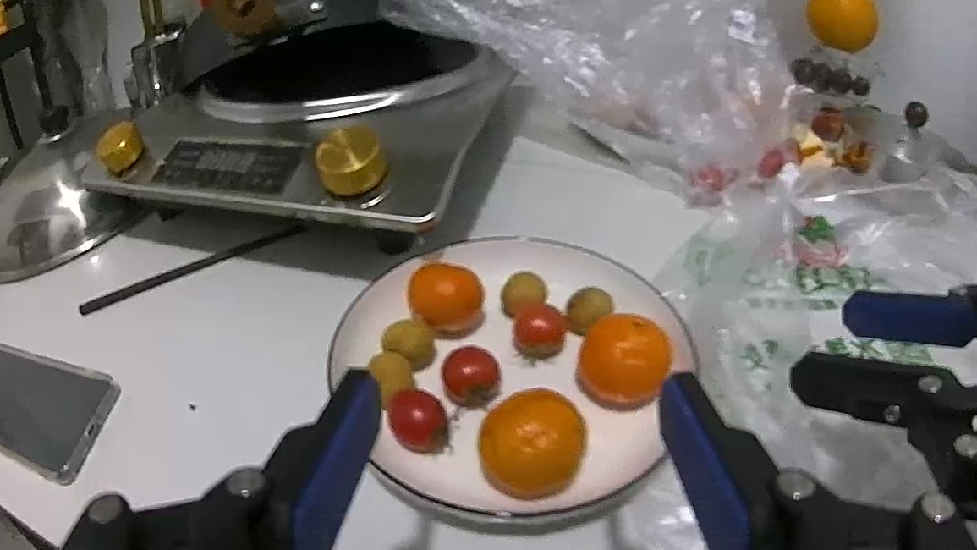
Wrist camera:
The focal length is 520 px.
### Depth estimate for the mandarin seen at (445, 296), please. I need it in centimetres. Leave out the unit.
26.1

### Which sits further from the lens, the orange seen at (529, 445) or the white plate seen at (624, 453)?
white plate

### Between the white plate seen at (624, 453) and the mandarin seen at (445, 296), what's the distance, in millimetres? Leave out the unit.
117

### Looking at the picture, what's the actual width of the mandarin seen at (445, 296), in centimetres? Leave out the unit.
4.0

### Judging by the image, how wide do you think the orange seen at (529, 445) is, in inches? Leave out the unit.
1.7

